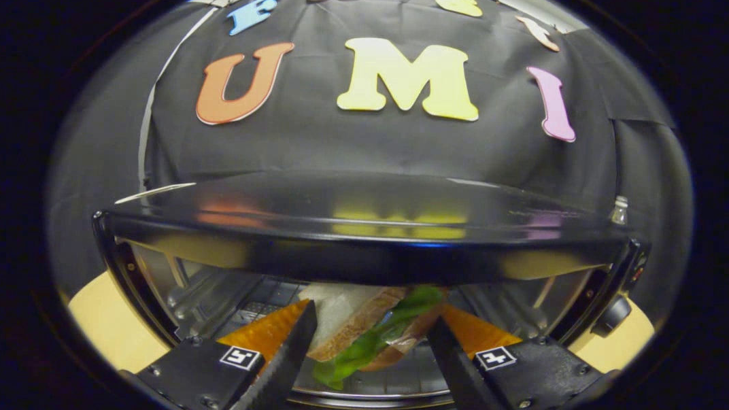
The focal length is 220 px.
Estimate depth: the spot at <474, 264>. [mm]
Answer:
roughly 80 mm
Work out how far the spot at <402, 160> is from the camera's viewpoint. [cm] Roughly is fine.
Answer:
roughly 49 cm
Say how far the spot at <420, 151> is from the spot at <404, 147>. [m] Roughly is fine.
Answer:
roughly 0.04 m
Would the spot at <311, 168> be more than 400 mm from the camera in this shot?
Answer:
yep
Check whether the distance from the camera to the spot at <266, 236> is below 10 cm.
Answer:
yep
